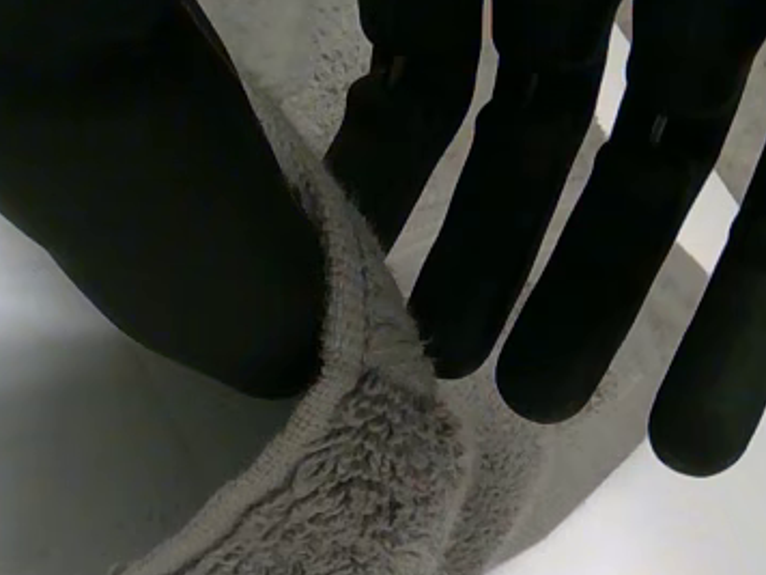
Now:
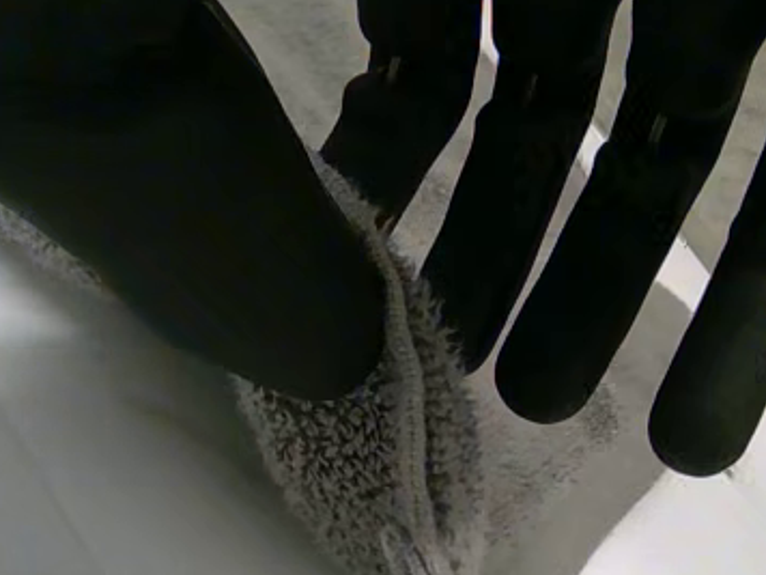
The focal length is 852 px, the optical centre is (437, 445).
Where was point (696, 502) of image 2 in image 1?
hidden
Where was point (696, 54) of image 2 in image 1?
on the gripper
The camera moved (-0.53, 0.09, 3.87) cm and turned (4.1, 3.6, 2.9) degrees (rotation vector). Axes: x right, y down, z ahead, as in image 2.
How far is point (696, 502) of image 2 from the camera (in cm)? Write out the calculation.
Match in image 1: hidden, so can't triangulate
Estimated depth ~ 32.8 cm
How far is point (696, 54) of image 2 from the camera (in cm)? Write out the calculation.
Match in image 1: it moves with the camera, so can't triangulate
Estimated depth ~ 11.5 cm
